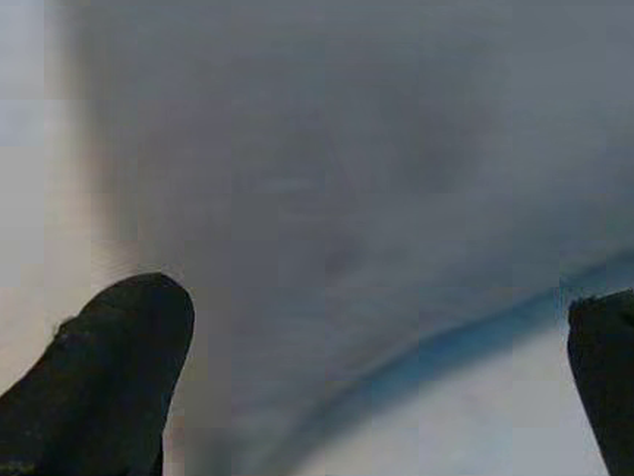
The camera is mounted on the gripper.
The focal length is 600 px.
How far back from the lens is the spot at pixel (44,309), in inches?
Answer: 11.1 in
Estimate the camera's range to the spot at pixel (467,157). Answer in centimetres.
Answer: 17.3 cm
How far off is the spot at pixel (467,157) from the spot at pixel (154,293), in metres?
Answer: 0.111 m
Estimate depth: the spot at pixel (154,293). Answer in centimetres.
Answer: 9.0 cm
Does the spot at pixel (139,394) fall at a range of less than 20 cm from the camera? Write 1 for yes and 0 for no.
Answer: 1
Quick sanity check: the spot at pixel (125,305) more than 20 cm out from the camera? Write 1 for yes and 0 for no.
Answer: 0
